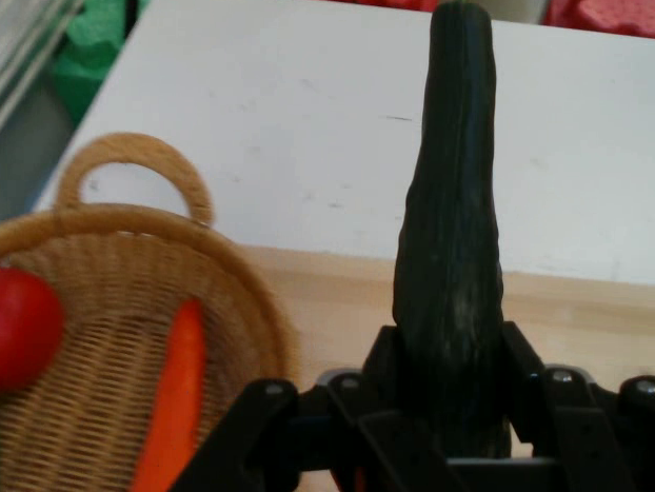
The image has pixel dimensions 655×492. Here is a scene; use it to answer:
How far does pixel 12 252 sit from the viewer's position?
426 millimetres

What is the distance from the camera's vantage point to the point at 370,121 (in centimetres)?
60.9

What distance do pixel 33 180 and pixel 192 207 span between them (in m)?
0.549

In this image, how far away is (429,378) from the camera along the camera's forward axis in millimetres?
161

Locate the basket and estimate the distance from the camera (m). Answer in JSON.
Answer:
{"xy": [107, 300], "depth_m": 0.456}

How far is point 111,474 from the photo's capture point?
394mm

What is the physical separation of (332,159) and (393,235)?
99mm

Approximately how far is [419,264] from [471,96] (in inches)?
2.03

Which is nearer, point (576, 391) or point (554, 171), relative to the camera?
point (576, 391)

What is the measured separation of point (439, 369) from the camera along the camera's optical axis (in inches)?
6.30

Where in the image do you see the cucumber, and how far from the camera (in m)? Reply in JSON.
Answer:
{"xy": [451, 225], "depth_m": 0.169}

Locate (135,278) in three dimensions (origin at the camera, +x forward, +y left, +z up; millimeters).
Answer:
(457, 137, -23)

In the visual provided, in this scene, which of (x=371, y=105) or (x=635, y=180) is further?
(x=371, y=105)

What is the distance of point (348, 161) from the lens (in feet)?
1.899

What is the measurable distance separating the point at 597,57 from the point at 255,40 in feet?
1.164

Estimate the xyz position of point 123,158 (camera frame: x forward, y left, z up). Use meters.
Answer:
(0.404, 0.128, 0.055)

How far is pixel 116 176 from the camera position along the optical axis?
0.564 meters

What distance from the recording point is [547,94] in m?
0.629

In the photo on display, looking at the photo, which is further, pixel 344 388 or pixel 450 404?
pixel 450 404
